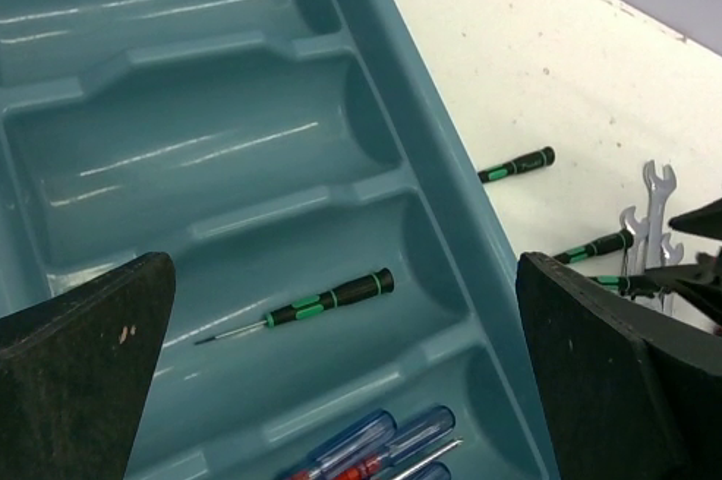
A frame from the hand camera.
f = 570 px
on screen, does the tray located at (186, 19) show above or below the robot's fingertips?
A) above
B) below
A
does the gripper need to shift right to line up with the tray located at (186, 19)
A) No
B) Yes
A
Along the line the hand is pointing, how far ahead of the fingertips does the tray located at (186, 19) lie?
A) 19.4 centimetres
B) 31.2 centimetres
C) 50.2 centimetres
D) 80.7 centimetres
B
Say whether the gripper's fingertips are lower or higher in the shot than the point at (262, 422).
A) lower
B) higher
B
